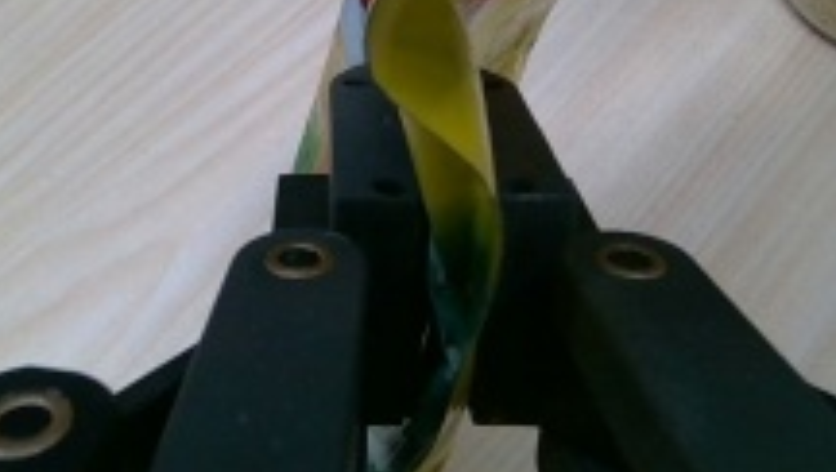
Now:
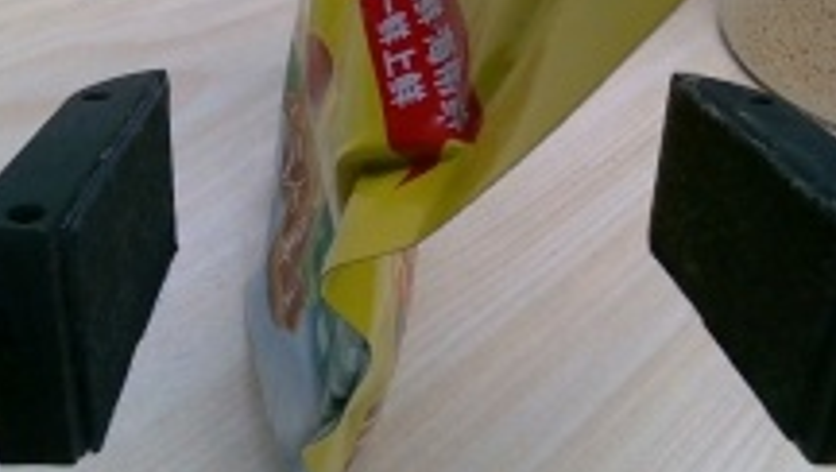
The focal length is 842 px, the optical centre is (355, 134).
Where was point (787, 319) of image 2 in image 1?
on the gripper
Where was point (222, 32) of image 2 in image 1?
[188, 183]
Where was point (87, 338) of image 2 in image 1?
on the gripper
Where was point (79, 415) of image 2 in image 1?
on the gripper
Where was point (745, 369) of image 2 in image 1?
on the gripper
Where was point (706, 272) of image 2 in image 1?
on the gripper
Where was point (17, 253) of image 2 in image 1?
on the gripper
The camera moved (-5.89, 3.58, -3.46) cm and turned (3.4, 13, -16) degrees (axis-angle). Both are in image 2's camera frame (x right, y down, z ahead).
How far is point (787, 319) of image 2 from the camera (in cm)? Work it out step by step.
Match in image 1: it moves with the camera, so can't triangulate
Depth by eye: about 8.2 cm
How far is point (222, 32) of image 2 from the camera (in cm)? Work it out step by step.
Match in image 1: (188, 183)
Lens distortion: small
Without the rotation = (188, 183) rotated by (-3.4, -13, 16) degrees = (-37, 159)
Disparity in x = -37 - 222 = -259 px
Pixels from centre = -37 - 355 = -392 px
Depth = (focal length * move right - pixels from centre * move ahead) / disparity = (842 * (-5.89) - (-392) * (-3.46)) / (-259) = (-4959.38 - 1356.32) / (-259) = -6315.7 / (-259) = 24.4 cm
